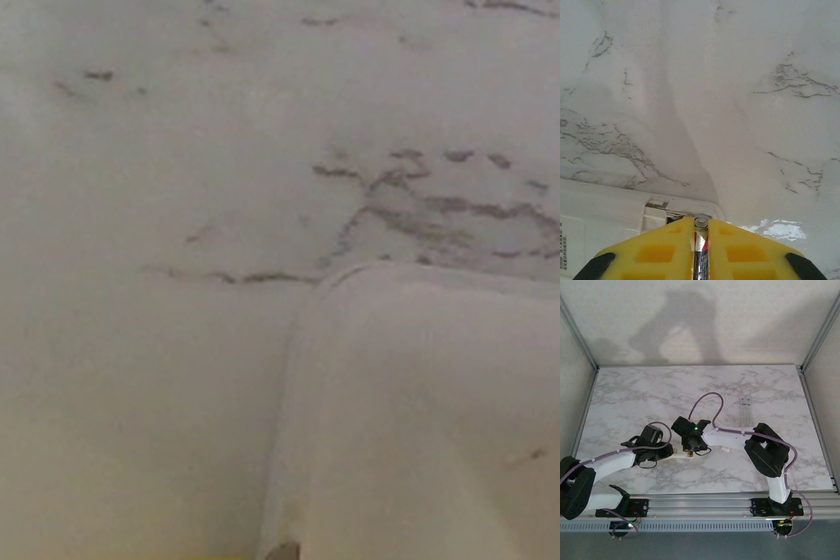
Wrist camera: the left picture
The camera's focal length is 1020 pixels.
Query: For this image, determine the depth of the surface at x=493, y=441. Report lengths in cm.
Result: around 8.0cm
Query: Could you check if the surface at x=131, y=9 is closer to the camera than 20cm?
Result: yes
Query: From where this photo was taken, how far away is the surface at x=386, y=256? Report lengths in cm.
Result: around 9.3cm
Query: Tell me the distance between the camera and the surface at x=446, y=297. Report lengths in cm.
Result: around 8.2cm
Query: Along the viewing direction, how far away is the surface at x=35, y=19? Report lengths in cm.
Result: around 8.2cm
